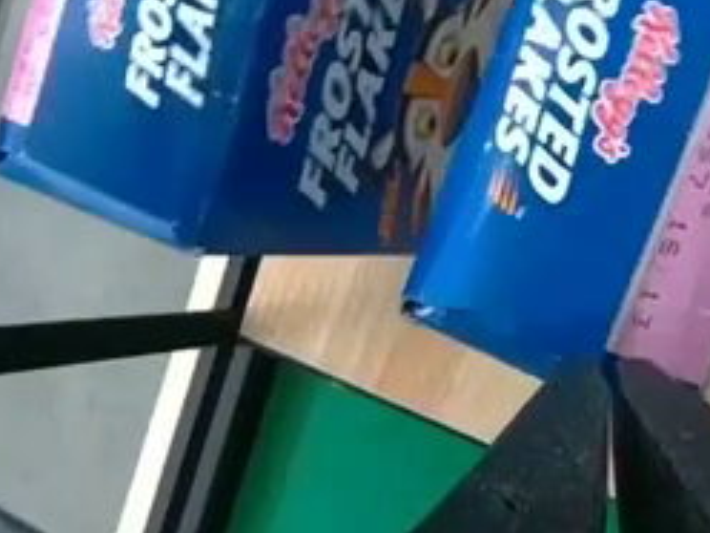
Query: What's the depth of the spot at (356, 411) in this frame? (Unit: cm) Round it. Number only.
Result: 31
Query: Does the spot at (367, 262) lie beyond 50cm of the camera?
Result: nope
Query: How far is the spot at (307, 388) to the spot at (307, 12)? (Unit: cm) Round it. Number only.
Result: 20
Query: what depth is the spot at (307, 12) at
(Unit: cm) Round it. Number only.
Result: 14
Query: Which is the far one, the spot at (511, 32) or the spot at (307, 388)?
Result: spot at (307, 388)
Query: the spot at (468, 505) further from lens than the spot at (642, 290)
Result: nope
